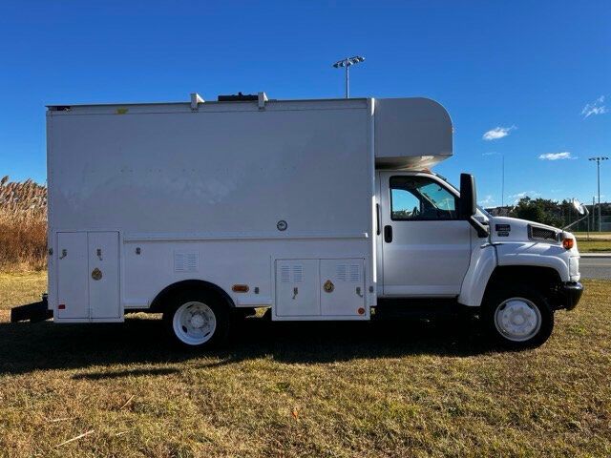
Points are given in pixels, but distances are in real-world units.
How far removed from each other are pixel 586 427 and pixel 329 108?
3896mm

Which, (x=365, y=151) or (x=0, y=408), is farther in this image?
(x=365, y=151)

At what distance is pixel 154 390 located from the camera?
14.7 feet

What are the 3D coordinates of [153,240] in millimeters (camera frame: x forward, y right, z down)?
(5621, -1735, 136)

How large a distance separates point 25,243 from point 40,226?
0.72 metres

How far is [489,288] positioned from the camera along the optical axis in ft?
19.1

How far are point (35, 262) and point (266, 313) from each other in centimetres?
1068

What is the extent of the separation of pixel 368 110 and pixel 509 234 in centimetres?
222

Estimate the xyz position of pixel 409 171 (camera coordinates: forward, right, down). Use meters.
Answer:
(6.02, 1.26, -0.70)

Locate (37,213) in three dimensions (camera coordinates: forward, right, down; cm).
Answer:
(1559, -846, -50)

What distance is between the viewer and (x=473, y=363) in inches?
205

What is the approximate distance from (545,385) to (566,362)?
0.88 m

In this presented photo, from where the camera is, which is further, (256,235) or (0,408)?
(256,235)

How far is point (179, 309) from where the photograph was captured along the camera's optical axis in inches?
225

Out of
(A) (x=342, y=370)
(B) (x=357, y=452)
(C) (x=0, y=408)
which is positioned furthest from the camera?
(A) (x=342, y=370)

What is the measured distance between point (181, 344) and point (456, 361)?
10.1 feet

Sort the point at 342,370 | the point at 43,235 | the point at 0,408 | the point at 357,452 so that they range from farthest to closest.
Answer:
the point at 43,235, the point at 342,370, the point at 0,408, the point at 357,452

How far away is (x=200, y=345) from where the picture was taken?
5711 millimetres

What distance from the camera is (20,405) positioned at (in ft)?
13.6

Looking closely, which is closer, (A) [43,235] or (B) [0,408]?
(B) [0,408]

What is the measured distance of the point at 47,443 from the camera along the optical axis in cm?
349

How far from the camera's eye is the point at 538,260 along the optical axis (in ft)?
18.7

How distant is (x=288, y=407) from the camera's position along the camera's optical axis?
160 inches
